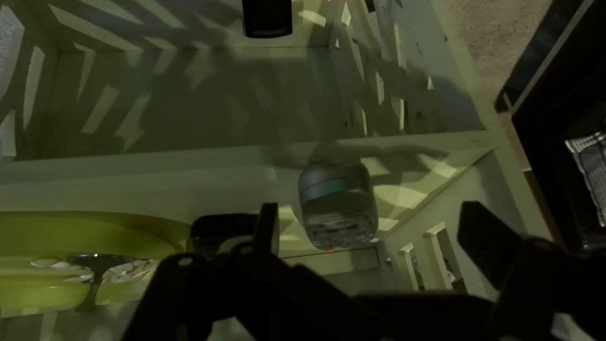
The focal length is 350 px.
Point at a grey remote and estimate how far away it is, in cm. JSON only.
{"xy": [337, 209], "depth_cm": 17.2}
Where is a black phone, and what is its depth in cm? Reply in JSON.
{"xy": [222, 232], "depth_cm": 21.7}
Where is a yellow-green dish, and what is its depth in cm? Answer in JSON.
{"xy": [95, 227], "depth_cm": 19.2}
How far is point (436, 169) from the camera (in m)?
0.205
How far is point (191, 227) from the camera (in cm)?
23.5
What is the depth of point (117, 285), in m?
0.307
